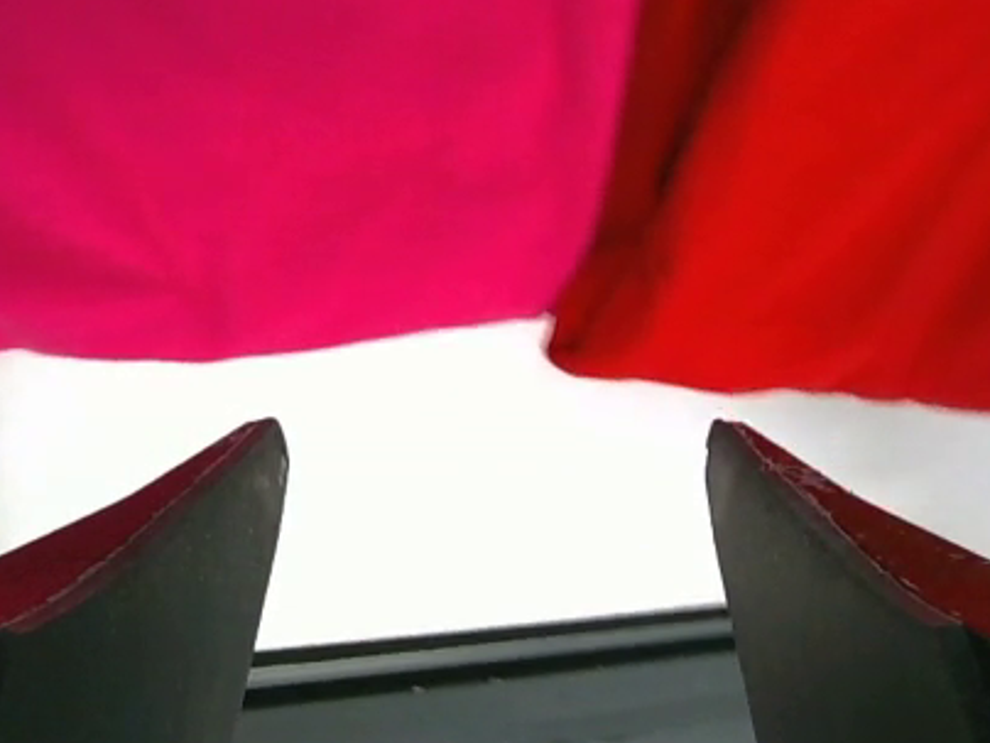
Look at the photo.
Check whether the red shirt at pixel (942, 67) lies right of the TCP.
yes
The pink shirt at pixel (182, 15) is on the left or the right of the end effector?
left
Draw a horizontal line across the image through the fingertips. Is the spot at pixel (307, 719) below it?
yes
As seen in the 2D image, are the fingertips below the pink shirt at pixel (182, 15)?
yes
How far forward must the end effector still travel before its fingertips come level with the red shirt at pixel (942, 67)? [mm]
roughly 138 mm
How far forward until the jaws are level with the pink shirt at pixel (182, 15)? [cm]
roughly 13 cm
